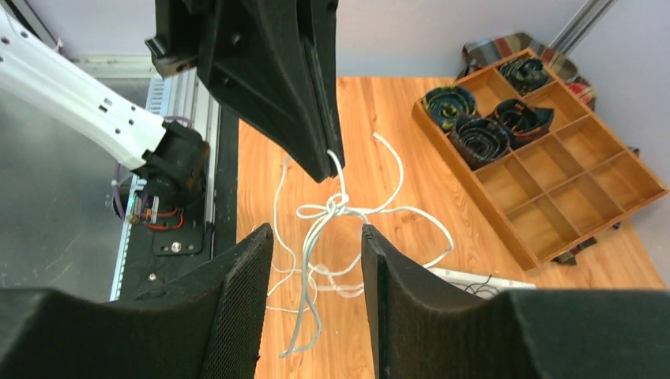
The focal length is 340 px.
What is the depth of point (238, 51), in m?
0.160
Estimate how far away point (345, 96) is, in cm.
68.0
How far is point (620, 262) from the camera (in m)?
0.575
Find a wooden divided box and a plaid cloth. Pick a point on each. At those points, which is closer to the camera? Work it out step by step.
Wooden divided box: pixel (566, 185), depth ≈ 57.7 cm
Plaid cloth: pixel (484, 51), depth ≈ 70.3 cm
Compare the depths: 57.7 < 70.3
Closer to the camera: wooden divided box
